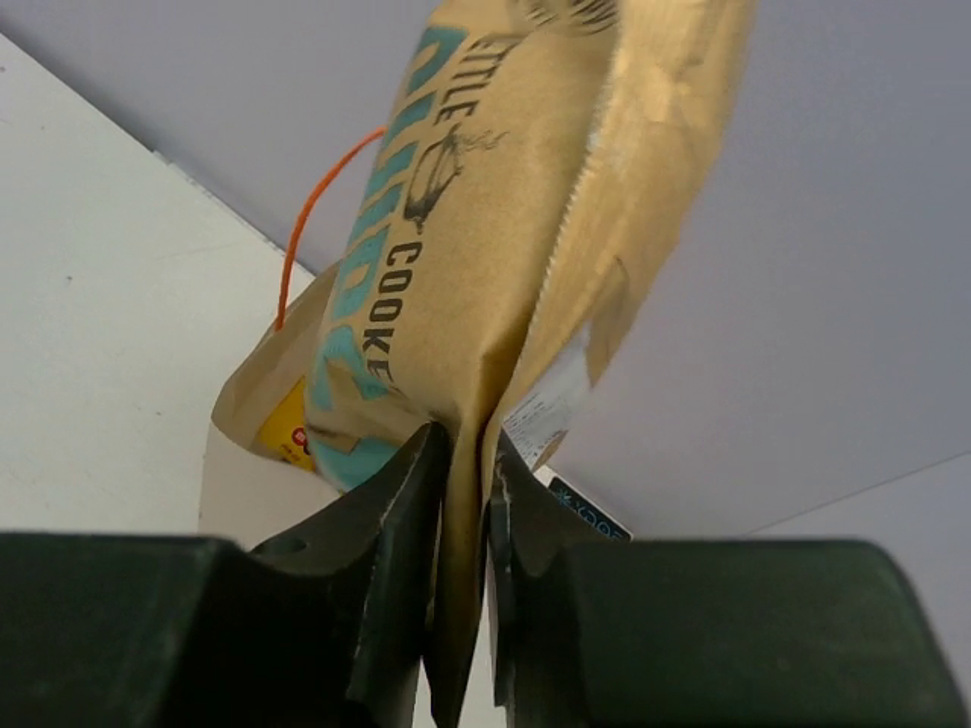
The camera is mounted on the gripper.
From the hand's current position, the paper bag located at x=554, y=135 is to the right.
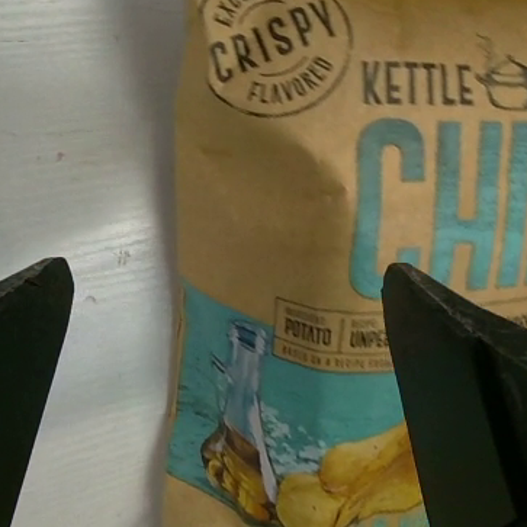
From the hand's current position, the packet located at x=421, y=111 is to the right.
